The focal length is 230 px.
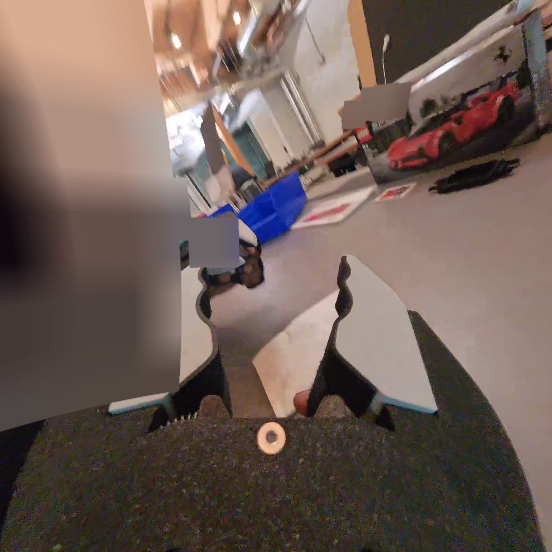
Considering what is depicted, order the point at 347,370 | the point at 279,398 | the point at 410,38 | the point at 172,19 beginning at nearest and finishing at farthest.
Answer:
the point at 347,370, the point at 279,398, the point at 410,38, the point at 172,19

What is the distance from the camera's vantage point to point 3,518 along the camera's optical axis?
5.45 inches

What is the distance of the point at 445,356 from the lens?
0.233 ft

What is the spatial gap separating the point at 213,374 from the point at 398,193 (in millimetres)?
484

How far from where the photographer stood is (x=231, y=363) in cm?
28.4

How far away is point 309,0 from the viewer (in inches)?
162.78

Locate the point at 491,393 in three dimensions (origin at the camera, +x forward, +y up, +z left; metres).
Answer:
(0.129, -0.065, -0.119)

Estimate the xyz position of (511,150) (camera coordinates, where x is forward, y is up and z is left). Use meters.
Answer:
(0.342, 0.181, -0.342)

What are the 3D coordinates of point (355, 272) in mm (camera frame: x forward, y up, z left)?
(110, 1, -37)

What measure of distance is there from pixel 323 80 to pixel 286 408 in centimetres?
639.6

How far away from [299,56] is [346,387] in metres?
6.819

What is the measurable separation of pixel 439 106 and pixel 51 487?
540 millimetres

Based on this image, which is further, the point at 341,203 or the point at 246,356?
the point at 341,203

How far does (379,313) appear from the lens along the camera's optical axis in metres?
0.086

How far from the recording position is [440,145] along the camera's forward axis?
0.406 metres

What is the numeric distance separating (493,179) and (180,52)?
5852mm

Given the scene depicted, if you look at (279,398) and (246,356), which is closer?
(279,398)

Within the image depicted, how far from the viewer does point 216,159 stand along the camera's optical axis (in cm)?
131.1

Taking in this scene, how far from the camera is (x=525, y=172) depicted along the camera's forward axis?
28.0 cm

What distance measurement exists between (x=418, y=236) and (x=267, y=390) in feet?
0.827

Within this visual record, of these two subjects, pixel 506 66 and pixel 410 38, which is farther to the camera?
pixel 410 38

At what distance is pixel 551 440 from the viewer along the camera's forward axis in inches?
4.13

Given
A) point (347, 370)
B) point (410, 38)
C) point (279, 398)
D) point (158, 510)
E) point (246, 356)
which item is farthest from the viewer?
point (410, 38)
